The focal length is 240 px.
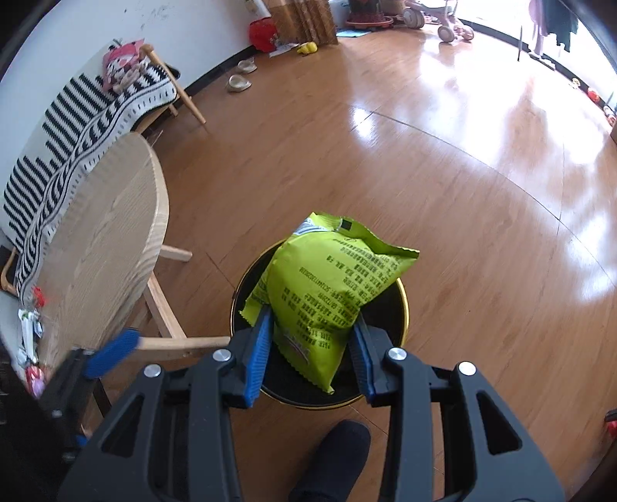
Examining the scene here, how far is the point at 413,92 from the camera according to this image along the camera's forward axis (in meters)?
0.792

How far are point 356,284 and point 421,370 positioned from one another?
4.5 centimetres

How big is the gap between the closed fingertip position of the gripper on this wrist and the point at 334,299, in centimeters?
3.8

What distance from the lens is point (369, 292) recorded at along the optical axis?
9.8 centimetres

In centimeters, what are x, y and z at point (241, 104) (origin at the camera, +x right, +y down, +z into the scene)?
(-37.8, -82.7, 109.3)

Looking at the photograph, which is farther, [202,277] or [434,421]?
[202,277]

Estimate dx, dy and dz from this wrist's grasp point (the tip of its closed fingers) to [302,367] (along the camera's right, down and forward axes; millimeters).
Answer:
(-4, 18, -26)

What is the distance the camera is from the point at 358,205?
0.635 m

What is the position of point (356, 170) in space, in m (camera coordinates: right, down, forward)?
(0.143, -0.253, 0.687)

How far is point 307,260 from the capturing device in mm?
104

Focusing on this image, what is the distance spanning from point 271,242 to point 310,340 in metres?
0.582

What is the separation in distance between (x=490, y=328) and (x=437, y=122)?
0.718 m

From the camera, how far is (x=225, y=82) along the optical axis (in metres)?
1.365

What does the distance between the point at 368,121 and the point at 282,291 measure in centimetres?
86.8

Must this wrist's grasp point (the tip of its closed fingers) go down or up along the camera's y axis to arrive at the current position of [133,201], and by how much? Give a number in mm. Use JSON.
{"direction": "up", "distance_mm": 94}

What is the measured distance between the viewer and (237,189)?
0.795m

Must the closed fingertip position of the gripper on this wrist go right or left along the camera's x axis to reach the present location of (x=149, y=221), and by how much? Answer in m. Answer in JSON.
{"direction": "left", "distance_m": 0.145}

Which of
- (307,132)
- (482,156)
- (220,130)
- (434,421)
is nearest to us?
(434,421)

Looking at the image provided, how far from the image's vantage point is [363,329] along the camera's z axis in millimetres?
89

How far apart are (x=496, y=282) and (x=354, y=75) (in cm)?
112.1

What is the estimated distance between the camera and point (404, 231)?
0.569 metres

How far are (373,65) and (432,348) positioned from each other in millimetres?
1351

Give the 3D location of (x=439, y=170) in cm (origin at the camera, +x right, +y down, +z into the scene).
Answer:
(39.5, -25.0, 61.0)

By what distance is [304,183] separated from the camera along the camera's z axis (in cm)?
72.0

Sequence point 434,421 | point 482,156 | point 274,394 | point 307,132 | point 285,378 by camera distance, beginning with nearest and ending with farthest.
point 274,394 → point 285,378 → point 434,421 → point 482,156 → point 307,132

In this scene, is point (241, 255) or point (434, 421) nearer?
point (434, 421)

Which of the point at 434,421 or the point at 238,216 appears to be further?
the point at 238,216
